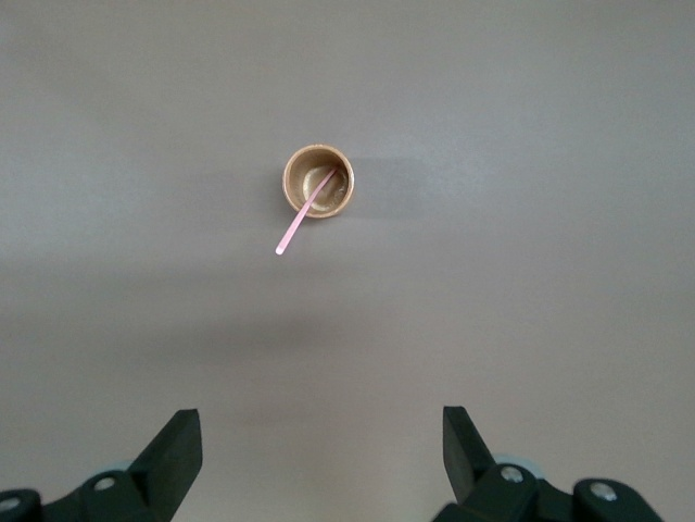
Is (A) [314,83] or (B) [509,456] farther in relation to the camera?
(B) [509,456]

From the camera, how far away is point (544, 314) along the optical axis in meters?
0.59

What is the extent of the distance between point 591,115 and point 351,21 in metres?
0.35

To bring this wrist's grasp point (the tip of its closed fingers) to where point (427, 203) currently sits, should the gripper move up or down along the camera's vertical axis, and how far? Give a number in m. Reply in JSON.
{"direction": "up", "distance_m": 0.141}

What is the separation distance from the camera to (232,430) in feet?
2.08

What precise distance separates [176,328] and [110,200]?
207mm

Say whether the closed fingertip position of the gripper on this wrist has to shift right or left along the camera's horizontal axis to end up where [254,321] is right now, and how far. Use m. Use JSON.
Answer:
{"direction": "left", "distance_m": 0.128}

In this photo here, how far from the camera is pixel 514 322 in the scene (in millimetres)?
598

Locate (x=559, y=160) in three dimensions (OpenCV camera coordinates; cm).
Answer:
(28.5, -13.9, 56.8)

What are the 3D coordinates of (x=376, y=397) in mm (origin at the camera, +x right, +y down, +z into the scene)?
(38, 199, 620)

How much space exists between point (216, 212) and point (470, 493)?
553mm

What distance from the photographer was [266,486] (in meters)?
0.65

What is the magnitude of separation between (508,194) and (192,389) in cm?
53.9

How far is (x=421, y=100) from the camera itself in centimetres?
56.5

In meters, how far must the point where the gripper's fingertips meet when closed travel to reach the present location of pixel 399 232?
0.44

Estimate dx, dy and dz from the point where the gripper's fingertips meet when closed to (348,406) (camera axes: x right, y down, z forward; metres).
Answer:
(0.008, 0.153, 0.460)

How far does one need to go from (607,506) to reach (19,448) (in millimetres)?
834

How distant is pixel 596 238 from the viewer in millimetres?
579

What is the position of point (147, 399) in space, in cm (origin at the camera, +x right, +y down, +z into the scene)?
(-30.8, 20.7, 63.3)

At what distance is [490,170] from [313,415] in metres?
0.44

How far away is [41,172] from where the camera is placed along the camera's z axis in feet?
1.96

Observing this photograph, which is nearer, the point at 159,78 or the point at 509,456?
the point at 159,78

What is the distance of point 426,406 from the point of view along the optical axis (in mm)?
619

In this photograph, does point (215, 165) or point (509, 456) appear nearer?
point (215, 165)

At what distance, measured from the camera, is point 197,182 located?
59.0cm
